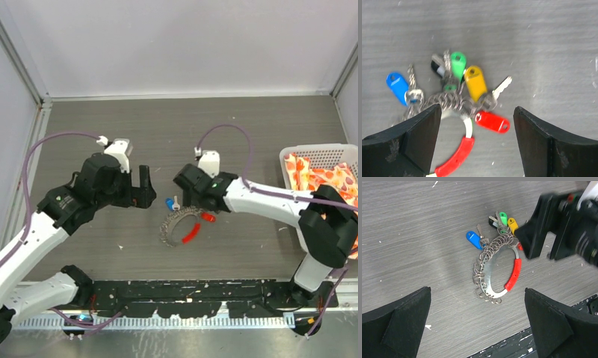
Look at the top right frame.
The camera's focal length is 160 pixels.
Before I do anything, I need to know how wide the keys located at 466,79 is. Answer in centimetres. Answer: 2.4 centimetres
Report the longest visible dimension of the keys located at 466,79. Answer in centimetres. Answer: 4.2 centimetres
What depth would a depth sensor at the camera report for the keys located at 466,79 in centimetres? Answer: 20.0 centimetres
